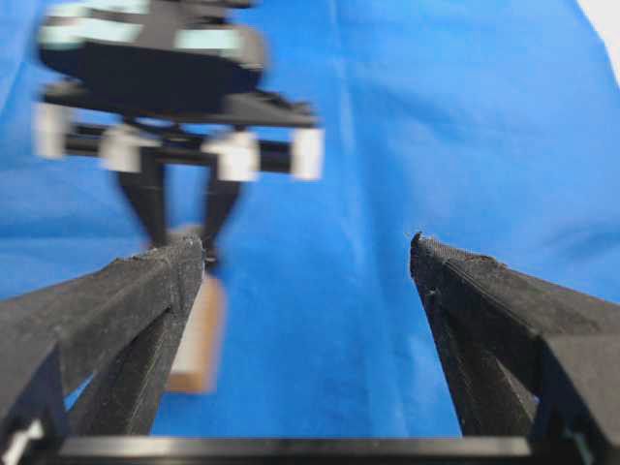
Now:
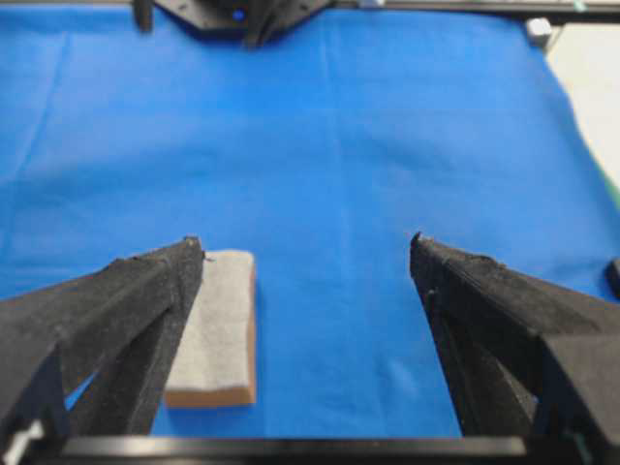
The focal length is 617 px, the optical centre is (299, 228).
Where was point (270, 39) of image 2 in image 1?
out of view
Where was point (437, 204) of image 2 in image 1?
[457, 164]
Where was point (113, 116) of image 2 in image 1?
hidden
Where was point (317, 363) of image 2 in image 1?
[327, 339]
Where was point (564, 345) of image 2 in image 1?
on the gripper
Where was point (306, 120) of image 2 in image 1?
[315, 71]
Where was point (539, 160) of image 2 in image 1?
[568, 115]
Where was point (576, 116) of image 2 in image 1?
[610, 66]
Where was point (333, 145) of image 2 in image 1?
[344, 99]
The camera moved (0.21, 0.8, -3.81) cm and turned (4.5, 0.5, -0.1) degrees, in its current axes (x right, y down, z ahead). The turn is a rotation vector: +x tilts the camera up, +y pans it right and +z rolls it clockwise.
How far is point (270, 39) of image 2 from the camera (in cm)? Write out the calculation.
Same point in image 1: out of view, so can't triangulate
Depth by eye: about 62.6 cm
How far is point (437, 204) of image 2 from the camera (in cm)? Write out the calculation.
Same point in image 1: (457, 164)
Lens distortion: small
Without the rotation = (457, 164) rotated by (-4.5, -0.5, 0.1) degrees = (451, 213)
Shift in x = 451 - 437 = 14 px
Pixels from centre = 451 - 299 = 152 px
Depth = (focal length * move right - pixels from centre * move ahead) / shift = (617 * 0.21 - 152 * (-3.81)) / 14 = (129.57 - (-579.12)) / 14 = 708.69 / 14 = 50.6 cm
